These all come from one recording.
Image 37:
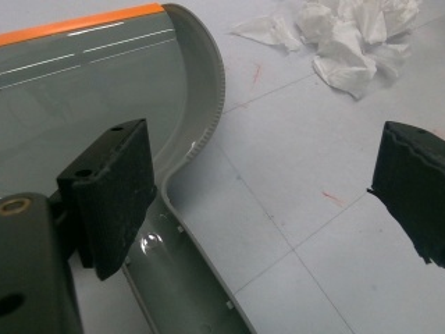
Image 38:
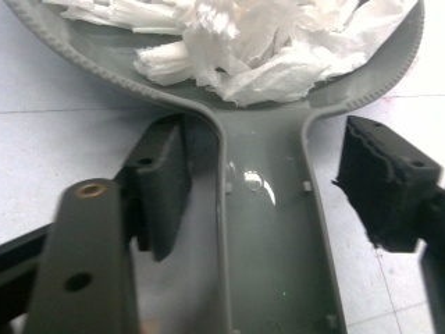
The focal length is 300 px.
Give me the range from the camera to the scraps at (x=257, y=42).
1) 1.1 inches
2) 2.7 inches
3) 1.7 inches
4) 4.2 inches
4
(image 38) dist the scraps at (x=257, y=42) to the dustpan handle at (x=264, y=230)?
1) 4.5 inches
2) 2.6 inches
2
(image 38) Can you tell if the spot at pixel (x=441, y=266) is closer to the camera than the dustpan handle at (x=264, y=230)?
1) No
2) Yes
2
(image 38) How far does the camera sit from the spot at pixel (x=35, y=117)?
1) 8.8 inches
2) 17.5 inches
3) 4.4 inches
3
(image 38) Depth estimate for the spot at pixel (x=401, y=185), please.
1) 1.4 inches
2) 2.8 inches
2
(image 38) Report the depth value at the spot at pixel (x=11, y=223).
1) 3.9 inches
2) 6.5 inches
1
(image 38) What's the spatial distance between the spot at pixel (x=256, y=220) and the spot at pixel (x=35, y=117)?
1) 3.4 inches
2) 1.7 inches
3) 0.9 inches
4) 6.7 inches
1
